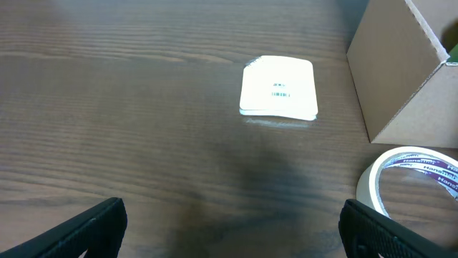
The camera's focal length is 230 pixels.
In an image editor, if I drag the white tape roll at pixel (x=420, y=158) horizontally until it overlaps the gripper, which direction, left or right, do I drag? left
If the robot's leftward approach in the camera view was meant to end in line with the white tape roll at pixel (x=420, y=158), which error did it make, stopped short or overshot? overshot
